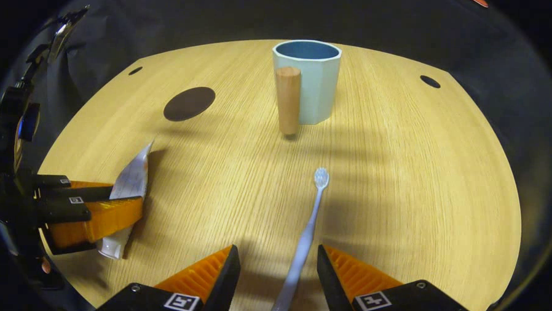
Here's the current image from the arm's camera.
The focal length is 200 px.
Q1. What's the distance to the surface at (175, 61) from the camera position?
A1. 45.1 cm or so.

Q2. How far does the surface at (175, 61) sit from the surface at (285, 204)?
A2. I get 53.7 cm.

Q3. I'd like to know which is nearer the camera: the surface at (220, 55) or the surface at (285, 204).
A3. The surface at (285, 204) is in front.

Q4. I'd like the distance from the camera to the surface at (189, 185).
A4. 20.7 cm.

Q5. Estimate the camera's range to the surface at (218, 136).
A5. Approximately 25.1 cm.

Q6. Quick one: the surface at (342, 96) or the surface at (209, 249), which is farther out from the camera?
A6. The surface at (342, 96) sits farther back.

